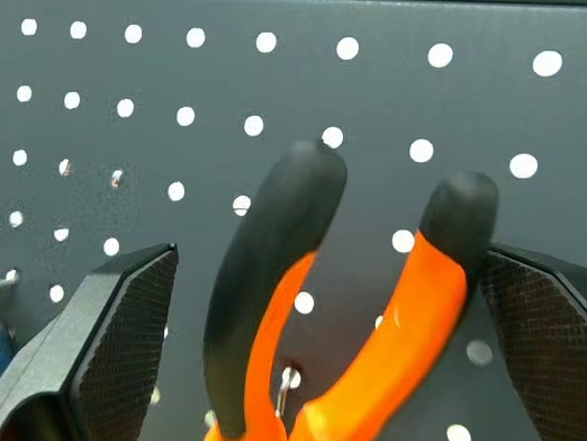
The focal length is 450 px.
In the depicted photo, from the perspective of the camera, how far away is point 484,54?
4.39 inches

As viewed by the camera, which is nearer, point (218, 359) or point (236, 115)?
point (218, 359)

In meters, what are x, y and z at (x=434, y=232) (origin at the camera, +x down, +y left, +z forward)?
(0.002, -0.029, 0.092)

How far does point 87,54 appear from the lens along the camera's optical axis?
0.475 feet

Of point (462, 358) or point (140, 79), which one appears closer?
point (462, 358)

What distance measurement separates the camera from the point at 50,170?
0.498 feet

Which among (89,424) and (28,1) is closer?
(89,424)

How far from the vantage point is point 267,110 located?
12.8cm

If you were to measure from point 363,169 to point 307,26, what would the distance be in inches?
1.71

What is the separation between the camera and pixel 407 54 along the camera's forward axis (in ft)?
0.383

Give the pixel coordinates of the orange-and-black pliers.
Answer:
(264, 334)

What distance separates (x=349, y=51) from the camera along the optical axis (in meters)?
0.121

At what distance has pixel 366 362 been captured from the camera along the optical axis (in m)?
0.099

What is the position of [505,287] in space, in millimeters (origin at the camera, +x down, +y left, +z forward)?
(13, -41, 87)

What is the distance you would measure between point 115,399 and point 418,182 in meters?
0.087

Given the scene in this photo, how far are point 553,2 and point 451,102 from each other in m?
0.032

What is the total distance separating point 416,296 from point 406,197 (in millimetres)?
33

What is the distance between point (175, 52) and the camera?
13.6 cm
